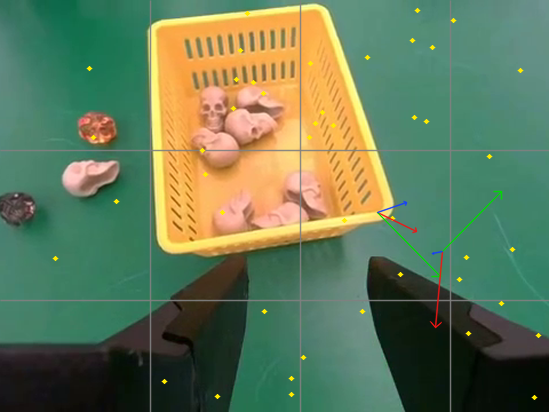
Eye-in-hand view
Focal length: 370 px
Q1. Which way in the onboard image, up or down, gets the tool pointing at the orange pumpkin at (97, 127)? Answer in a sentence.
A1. The gripper, to aim squarely at the orange pumpkin at (97, 127), must move in the image up.

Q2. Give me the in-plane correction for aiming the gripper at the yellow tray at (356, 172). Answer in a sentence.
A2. The end effector points straight at the yellow tray at (356, 172) after shifting 3.4 cm right and 0.3 cm up.

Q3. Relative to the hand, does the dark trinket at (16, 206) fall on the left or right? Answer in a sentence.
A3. Horizontally, the dark trinket at (16, 206) is offset from the gripper to the left.

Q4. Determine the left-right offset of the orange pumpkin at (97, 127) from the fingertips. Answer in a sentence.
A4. The side offset from the fingertips to the orange pumpkin at (97, 127) works out to 13.1 cm left.

